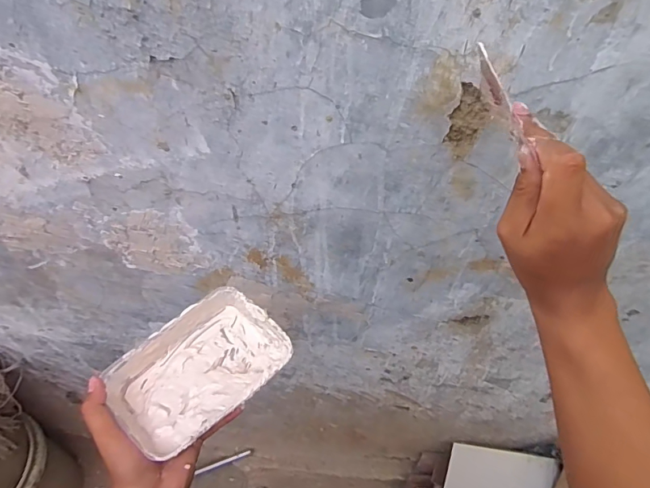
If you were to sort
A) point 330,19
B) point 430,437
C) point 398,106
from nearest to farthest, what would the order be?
point 330,19
point 398,106
point 430,437

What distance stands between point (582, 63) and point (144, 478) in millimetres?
518

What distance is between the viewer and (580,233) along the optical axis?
278 mm

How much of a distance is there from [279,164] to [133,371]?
26.7cm

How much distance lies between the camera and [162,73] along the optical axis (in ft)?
1.331

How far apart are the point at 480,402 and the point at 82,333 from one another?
31.79 inches

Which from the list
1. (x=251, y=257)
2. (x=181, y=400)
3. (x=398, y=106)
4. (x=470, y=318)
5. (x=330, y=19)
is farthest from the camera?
(x=470, y=318)

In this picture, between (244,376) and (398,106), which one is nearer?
(398,106)

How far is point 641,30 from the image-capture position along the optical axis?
33.6cm

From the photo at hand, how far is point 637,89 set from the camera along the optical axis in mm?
372

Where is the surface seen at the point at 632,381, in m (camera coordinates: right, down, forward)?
(0.223, 0.100, 0.320)

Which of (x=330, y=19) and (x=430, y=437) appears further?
(x=430, y=437)

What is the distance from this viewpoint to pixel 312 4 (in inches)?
13.64

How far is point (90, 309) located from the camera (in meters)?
0.770

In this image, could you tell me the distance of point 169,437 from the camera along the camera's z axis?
430 millimetres

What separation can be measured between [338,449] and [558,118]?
45.20 inches

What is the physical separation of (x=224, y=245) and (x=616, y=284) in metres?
0.523

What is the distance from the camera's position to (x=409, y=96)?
0.399m

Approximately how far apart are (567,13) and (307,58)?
204 millimetres

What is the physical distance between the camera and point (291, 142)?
1.478 ft

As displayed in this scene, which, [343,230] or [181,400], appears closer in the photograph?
[181,400]

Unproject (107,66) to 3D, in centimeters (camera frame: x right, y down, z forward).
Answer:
(-19.6, -16.0, 40.6)

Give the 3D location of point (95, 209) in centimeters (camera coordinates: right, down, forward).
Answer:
(-28.9, -4.3, 56.6)
